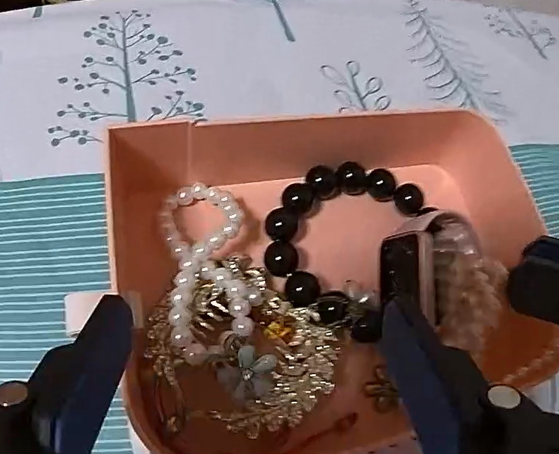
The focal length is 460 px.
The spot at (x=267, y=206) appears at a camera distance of 8 inches.
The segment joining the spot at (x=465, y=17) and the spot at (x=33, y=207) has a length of 13 inches.
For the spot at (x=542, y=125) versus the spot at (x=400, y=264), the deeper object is the spot at (x=542, y=125).
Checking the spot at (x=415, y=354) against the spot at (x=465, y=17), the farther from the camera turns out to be the spot at (x=465, y=17).
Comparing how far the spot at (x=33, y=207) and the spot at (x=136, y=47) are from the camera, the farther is the spot at (x=136, y=47).
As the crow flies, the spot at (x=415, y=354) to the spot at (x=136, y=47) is 9 inches.
